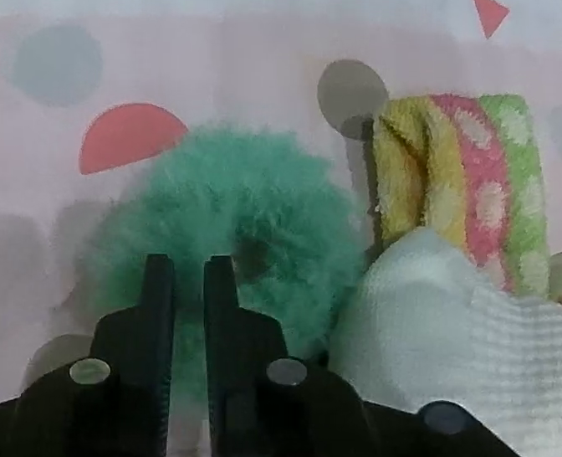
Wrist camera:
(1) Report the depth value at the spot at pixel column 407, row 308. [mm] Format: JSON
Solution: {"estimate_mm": 134}
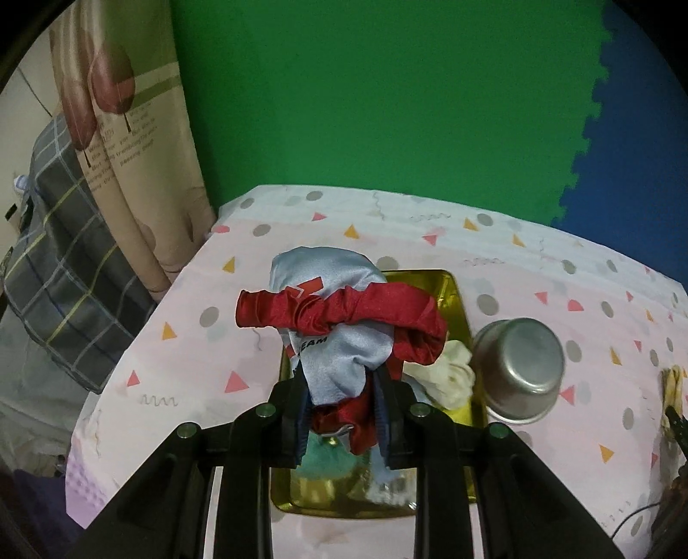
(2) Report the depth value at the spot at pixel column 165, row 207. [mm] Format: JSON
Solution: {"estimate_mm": 377}
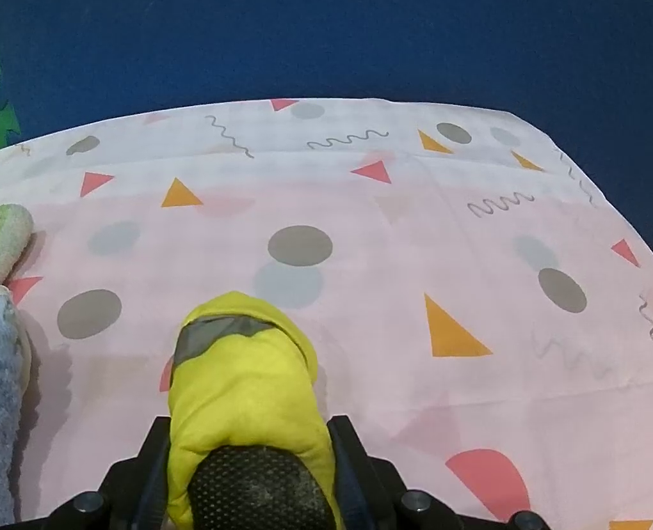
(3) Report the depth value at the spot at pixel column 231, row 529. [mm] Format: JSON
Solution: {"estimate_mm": 75}
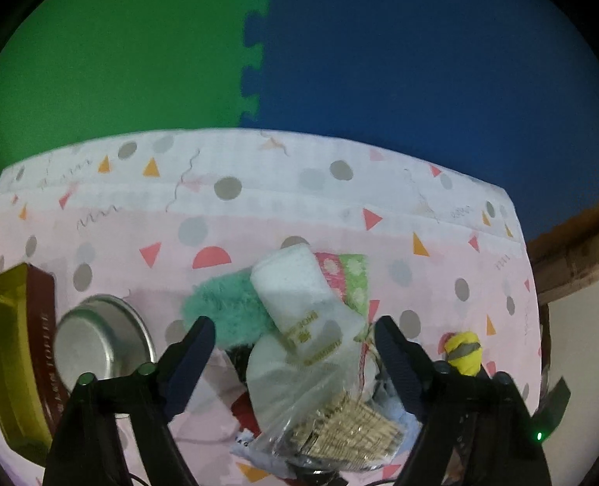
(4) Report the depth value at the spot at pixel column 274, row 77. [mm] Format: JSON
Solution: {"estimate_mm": 235}
